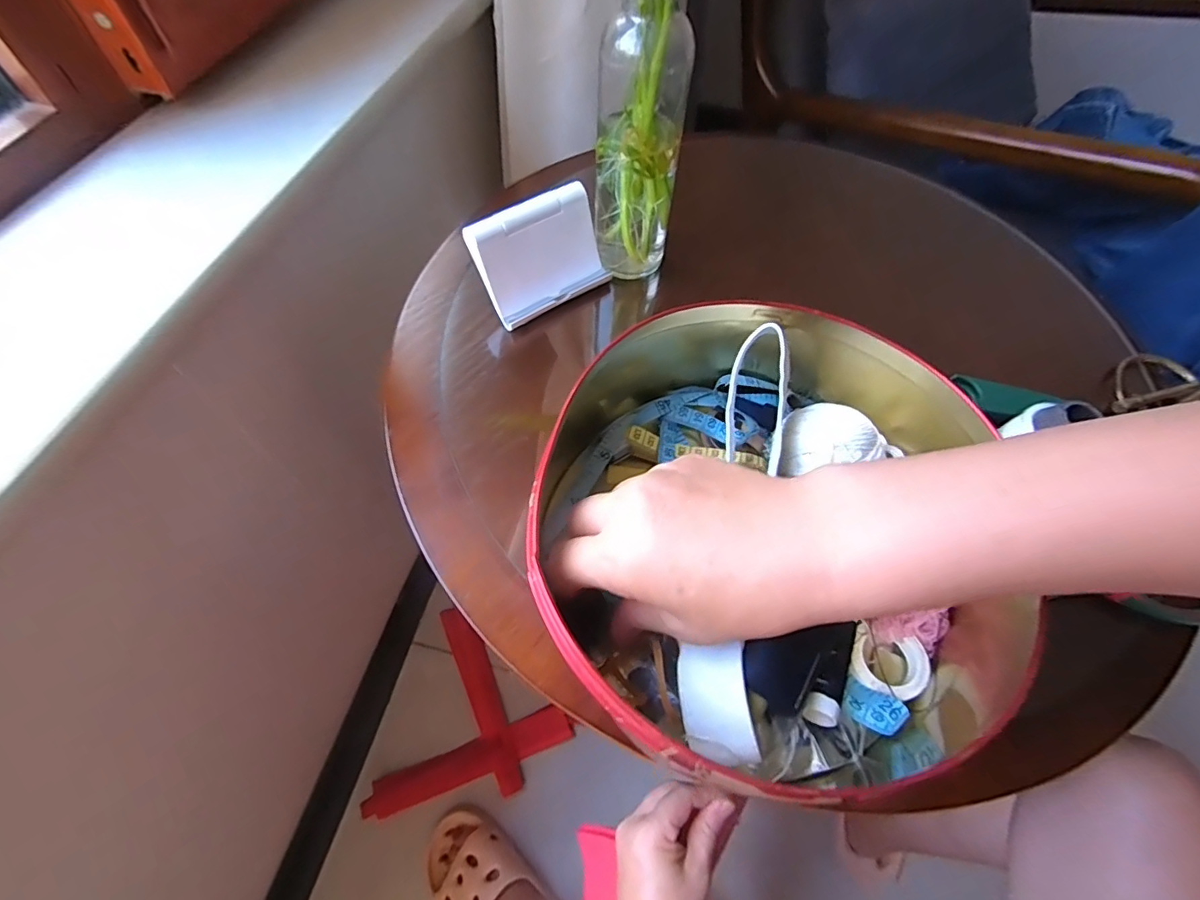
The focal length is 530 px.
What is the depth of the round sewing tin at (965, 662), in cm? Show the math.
Opposite edges: (534, 601), (1041, 604)
True span ≈ 25.1 cm
Span in pixels = √((1041 - 534)² + (604 - 601)²) = 507 px
Distance from the camera = focal length × true span / span in pixels = 530 × 25.1 / 507 = 26.2 cm
